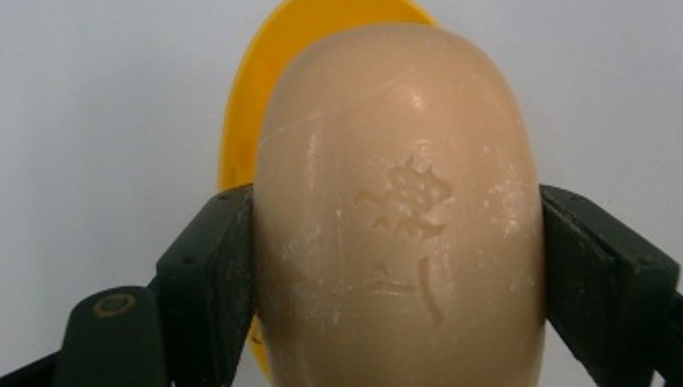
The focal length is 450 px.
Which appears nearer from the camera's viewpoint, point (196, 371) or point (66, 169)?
point (196, 371)

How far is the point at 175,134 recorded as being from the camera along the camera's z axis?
0.579 feet

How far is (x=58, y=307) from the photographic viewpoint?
16.7 centimetres

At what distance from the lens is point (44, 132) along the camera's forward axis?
178mm

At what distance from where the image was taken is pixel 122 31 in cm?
18.4

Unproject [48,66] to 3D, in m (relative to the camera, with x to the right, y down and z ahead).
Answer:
(-0.117, -0.051, 0.182)

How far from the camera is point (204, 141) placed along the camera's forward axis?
176mm

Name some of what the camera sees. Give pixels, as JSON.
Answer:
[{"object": "orange dish", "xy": [274, 79]}]

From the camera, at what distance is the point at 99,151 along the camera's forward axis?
0.578 feet

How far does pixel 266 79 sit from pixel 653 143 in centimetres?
15.1

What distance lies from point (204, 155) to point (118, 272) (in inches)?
2.11

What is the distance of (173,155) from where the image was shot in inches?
6.90

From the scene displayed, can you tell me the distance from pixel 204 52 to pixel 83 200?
74mm

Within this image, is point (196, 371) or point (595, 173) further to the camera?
point (595, 173)

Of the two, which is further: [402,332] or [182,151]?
[182,151]

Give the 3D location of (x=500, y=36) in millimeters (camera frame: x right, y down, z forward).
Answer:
(65, -64, 180)

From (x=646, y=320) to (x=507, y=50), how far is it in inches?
5.44

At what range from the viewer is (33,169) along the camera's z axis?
17.5 centimetres
